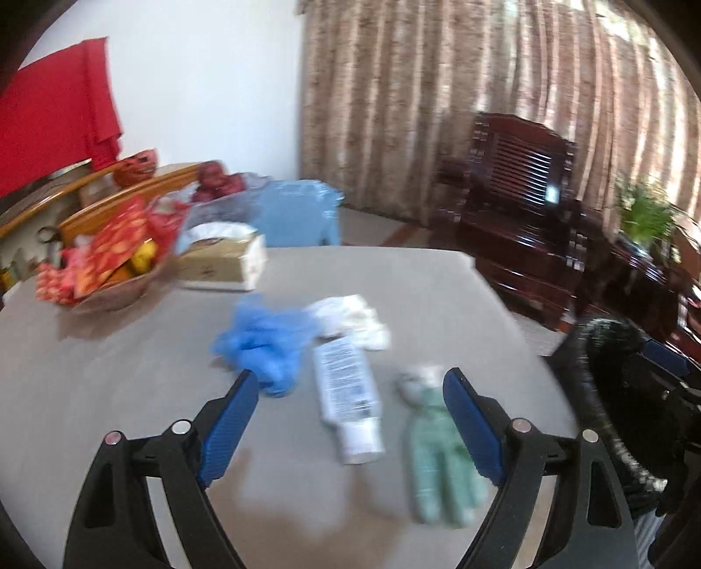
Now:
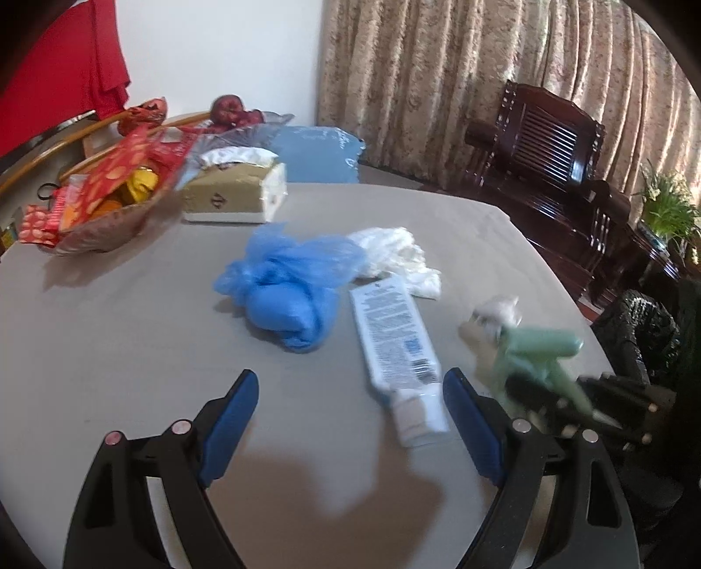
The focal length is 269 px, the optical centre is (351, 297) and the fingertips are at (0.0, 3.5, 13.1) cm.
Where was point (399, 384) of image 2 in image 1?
[345, 419]
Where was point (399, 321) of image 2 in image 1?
[349, 371]
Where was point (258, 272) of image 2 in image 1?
[242, 339]
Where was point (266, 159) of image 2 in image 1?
[246, 235]
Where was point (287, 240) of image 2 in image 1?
[264, 312]
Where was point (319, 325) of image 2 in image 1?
[287, 377]
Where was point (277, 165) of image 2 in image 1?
[257, 238]
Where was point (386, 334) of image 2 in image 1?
[338, 382]
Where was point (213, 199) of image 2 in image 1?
[204, 270]
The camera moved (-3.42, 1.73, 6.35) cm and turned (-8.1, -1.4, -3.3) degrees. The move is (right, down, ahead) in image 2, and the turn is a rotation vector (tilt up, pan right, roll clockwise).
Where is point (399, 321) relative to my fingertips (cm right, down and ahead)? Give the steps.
Match in image 1: (349, 371)
Lens distortion: small
With the camera's turn undone = (349, 371) rotated by (8.1, 1.4, 3.3) degrees = (352, 331)
Disparity in x = 352 - 399 = -47 px
Pixels from centre = 352 - 351 = 1 px
Depth = (focal length · move right - pixels from centre · move ahead) / disparity = (269 · (-3.42) - 1 · 6.35) / (-47) = (-919.98 - 6.35) / (-47) = -926.33 / (-47) = 19.7 cm
Right of the camera = (x - centre x) · depth / focal length = (399 - 351) · 19.7 / 269 = 3.5 cm
Down from the camera = (y - centre y) · depth / focal length = (321 - 297) · 19.7 / 269 = 1.8 cm
From the fingertips = (right, down, depth) - fingertips = (3.5, 1.8, 19.7) - (0.0, 3.5, 13.1) = (3.5, -1.7, 6.6) cm
Between the fingers? no
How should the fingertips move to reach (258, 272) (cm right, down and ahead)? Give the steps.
Match in image 1: (242, 339)
Lens distortion: too large to triangulate
Depth by eye ≈ 17.7 cm
Right of the camera ≈ -6.4 cm
Down from the camera ≈ -1.8 cm
From the fingertips = (right, down, depth) - fingertips = (-6.4, -1.8, 17.7) - (0.0, 3.5, 13.1) = (-6.4, -5.3, 4.6) cm
Between the fingers? no
